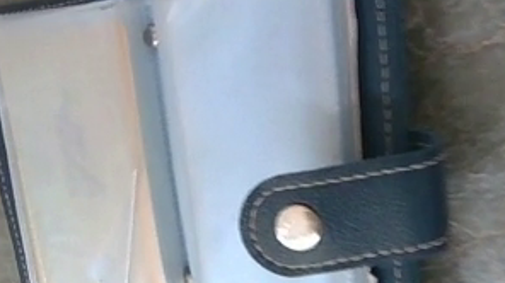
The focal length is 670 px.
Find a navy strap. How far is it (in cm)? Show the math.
Position in the image: (379, 207)
Endpoints: (241, 221), (444, 191)
Apparent span = √((444 − 241)² + (221 − 191)²) = 205 px
Physical span ≈ 4.1 cm
Distance from the camera = focal length × physical span ÷ apparent span = 670 × 4.1 ÷ 205 = 13.4 cm
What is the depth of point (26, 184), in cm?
21.5
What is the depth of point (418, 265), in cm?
16.4
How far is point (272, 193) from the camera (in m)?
0.134
